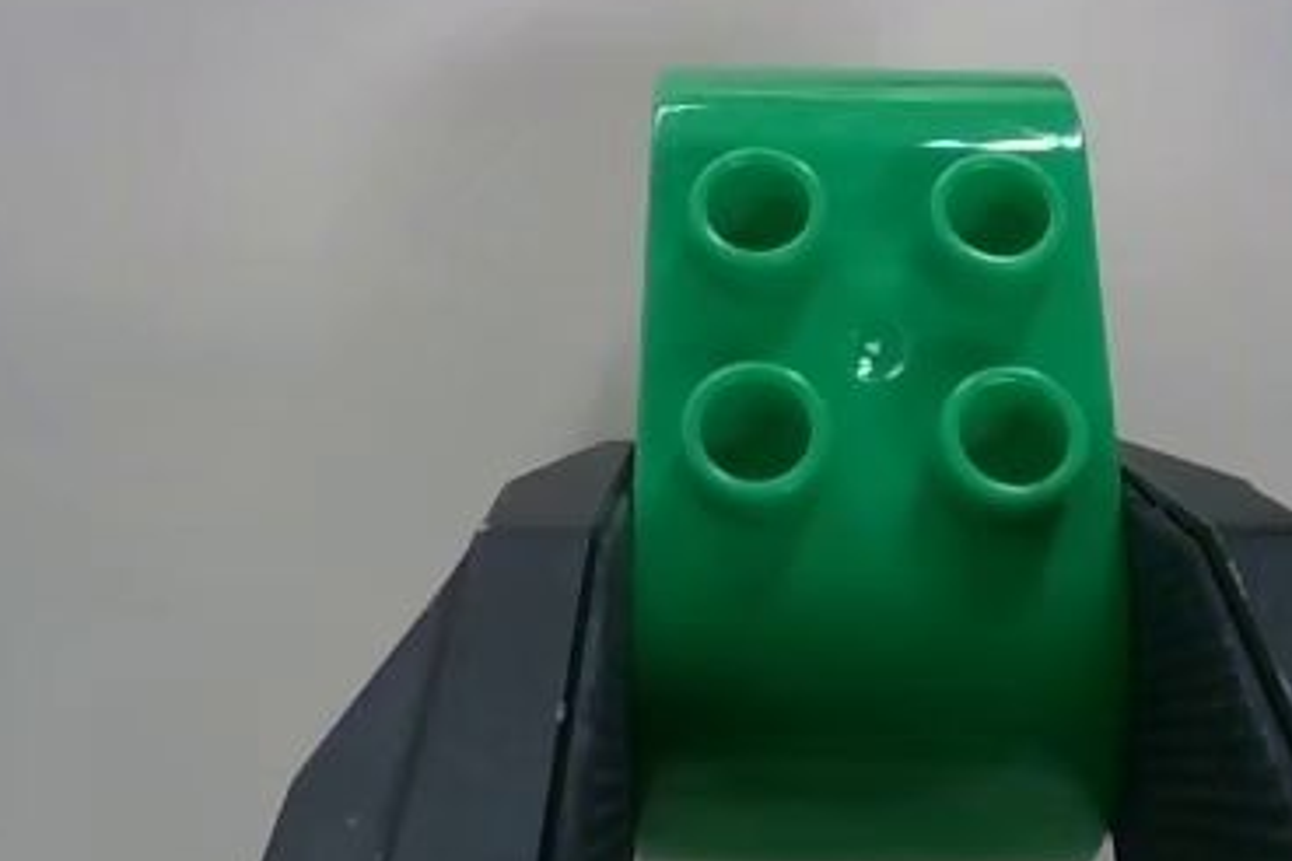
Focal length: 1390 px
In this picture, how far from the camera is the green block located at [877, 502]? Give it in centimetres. 8.0 cm
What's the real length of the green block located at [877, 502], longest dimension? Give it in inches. 2.0 in
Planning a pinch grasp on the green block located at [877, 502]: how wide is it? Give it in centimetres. 2.8 cm
